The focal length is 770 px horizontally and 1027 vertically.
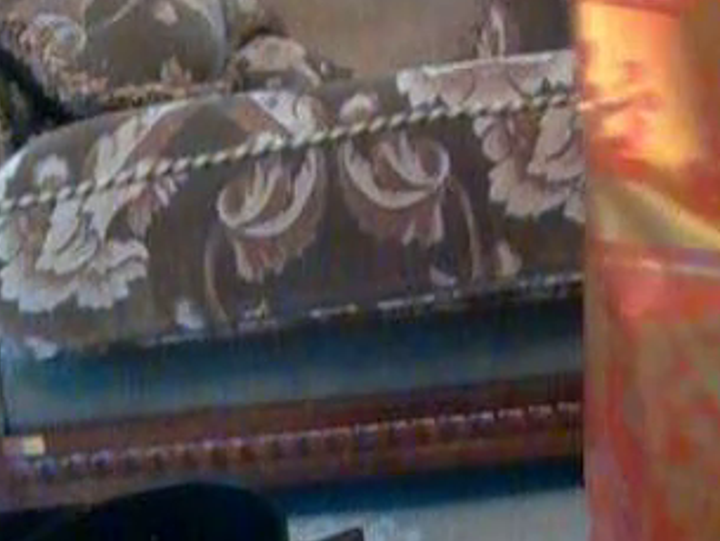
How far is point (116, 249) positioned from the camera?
99.0 centimetres

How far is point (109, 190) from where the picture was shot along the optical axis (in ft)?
3.255

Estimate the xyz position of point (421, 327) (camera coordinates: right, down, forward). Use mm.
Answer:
(86, 57, 1032)

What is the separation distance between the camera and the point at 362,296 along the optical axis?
942 millimetres

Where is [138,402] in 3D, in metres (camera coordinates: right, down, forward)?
(-0.295, 0.136, 1.114)

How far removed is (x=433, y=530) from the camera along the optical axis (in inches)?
42.97

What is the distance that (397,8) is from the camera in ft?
5.739

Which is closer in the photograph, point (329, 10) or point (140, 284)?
point (140, 284)

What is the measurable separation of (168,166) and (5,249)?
209 millimetres

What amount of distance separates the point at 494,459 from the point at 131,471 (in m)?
0.496

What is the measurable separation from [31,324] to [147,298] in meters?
0.144

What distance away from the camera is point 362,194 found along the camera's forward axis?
937 millimetres

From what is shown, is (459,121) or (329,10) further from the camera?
(329,10)

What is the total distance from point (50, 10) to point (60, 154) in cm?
18.9

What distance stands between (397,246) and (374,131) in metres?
0.108

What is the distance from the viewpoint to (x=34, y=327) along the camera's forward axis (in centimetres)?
101.5

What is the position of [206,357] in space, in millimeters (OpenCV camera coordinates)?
(-199, 89, 1082)

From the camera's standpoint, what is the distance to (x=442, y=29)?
5.611 feet

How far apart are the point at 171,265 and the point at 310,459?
10.72 inches

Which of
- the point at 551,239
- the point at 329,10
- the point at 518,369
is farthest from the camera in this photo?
the point at 329,10

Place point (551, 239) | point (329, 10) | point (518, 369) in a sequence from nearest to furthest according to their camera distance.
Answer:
1. point (551, 239)
2. point (518, 369)
3. point (329, 10)

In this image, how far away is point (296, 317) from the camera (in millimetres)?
966
